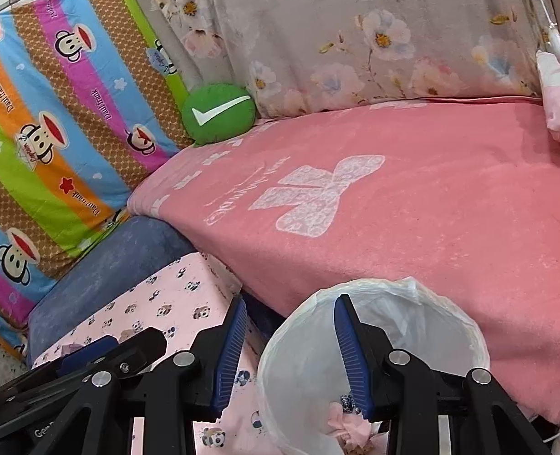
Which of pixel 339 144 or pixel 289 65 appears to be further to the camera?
pixel 289 65

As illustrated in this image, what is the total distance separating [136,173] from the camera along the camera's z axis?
1.113 m

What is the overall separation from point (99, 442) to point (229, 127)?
129.5 cm

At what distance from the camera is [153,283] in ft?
1.965

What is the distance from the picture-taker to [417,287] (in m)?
0.299

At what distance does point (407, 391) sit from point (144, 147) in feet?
4.220

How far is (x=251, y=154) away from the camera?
903 millimetres

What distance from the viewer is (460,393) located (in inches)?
2.36

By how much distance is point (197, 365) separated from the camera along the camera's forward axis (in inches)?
2.94

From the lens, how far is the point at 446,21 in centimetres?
50.6

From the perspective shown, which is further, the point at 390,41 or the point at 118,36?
the point at 118,36

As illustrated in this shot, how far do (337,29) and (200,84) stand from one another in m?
0.772

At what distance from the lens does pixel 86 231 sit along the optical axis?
38.16 inches

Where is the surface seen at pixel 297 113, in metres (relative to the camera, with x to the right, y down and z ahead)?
(0.074, -0.494, 1.149)

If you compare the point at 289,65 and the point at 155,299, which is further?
the point at 289,65

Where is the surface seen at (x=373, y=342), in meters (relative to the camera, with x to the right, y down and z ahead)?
(0.031, 0.039, 0.087)

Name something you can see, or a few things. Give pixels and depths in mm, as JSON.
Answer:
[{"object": "bin", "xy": [425, 331], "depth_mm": 315}]

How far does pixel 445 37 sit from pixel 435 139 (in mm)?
346
